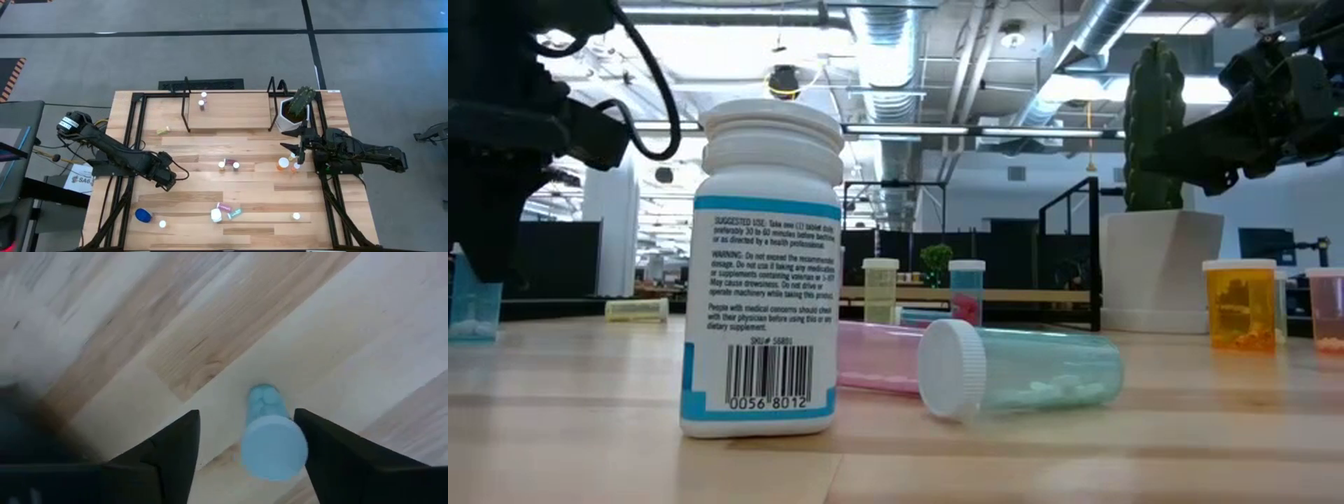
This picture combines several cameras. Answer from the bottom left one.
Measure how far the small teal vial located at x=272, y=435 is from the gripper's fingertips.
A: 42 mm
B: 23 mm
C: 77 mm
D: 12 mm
B
